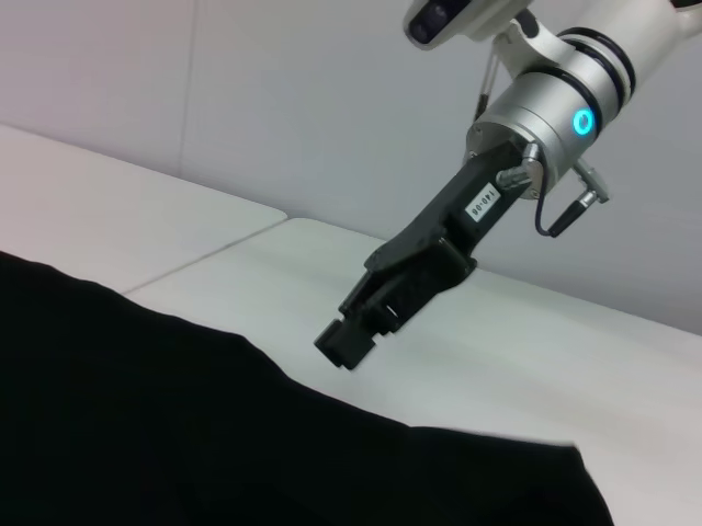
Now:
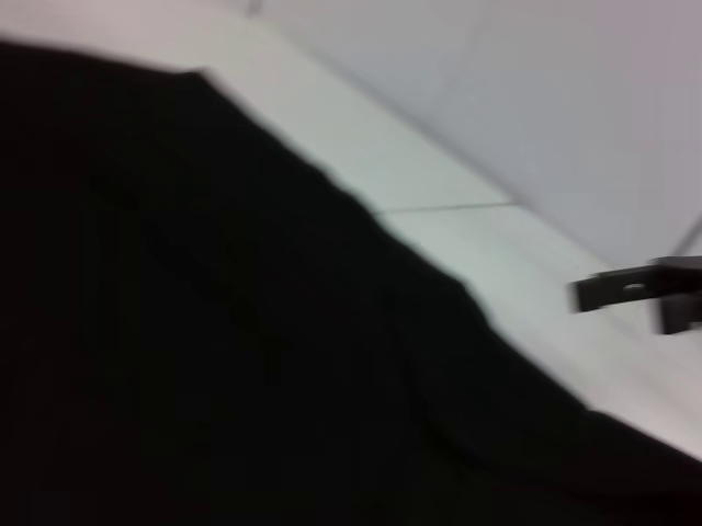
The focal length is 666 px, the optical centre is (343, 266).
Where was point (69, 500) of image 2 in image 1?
out of view
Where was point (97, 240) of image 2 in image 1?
out of view
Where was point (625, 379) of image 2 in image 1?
[454, 354]
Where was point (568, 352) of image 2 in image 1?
[390, 351]
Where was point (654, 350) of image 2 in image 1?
[475, 308]
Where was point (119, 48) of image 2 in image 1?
out of view
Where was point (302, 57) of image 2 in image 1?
[27, 133]
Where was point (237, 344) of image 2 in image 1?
out of view
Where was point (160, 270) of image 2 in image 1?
out of view
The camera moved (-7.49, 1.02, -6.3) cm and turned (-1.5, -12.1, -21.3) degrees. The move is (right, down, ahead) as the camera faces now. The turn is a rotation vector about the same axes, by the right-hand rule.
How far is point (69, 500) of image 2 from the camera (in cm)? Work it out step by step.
Match in image 1: out of view, so can't triangulate
Estimated depth ~ 25.9 cm
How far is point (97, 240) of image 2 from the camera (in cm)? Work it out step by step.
Match in image 1: out of view, so can't triangulate
Estimated depth ~ 41.1 cm
